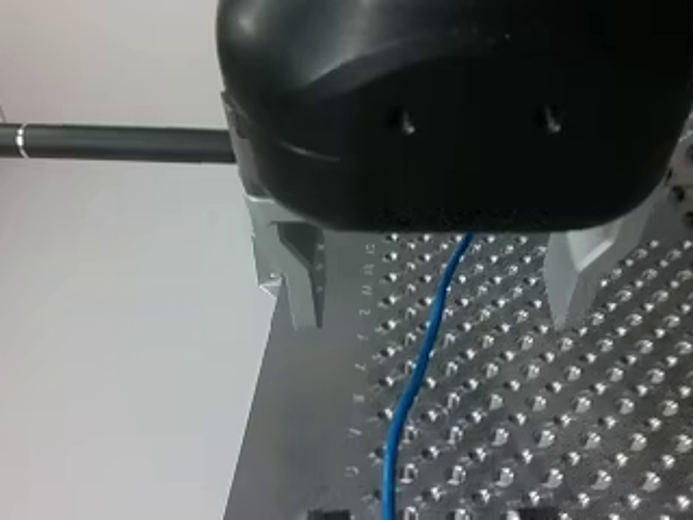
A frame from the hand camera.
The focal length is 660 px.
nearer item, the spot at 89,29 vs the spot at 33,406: spot at 33,406
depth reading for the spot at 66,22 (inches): 65
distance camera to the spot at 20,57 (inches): 68
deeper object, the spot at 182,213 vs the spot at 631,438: spot at 182,213
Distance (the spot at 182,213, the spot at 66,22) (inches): 55
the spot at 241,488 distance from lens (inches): 11
